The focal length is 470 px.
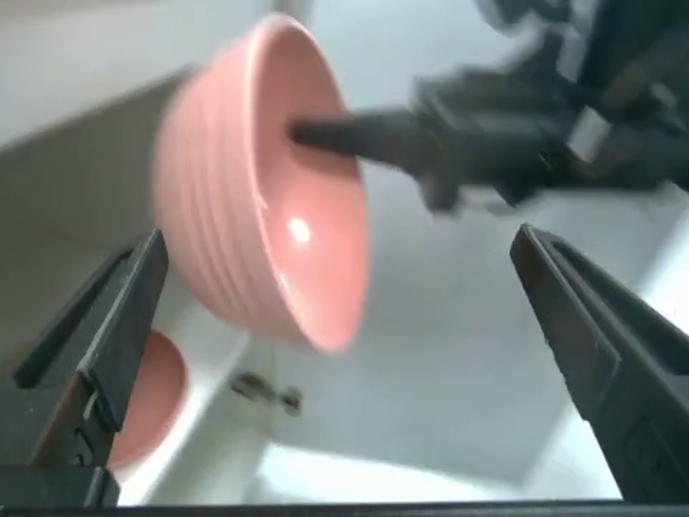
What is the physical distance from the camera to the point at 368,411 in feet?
2.159

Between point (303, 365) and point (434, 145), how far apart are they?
1.451 feet

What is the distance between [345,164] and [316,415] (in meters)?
0.486

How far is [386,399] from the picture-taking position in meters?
0.639

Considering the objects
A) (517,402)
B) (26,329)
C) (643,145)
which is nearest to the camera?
(643,145)

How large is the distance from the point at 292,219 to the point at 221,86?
0.120m

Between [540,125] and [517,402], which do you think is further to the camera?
[517,402]

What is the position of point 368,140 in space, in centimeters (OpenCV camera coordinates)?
(1.2, -6.4, 25.6)

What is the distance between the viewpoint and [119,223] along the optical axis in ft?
1.890

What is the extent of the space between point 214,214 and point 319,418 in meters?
0.574

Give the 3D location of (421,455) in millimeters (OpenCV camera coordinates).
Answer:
(112, 293, 699)

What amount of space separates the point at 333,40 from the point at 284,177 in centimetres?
17.4

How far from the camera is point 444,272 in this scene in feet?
1.675

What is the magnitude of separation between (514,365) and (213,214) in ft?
1.631

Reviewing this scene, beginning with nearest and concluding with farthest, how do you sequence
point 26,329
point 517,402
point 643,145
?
point 643,145
point 26,329
point 517,402

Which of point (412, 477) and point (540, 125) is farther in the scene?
point (412, 477)

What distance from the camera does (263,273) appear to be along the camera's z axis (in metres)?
0.164

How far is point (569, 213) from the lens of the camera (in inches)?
17.93

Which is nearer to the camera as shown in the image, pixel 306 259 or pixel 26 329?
pixel 306 259

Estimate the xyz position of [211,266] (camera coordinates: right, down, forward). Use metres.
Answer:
(-0.051, 0.003, 0.175)

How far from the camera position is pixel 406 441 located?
0.683m

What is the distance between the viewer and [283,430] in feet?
2.340

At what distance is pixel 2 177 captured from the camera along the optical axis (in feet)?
1.941
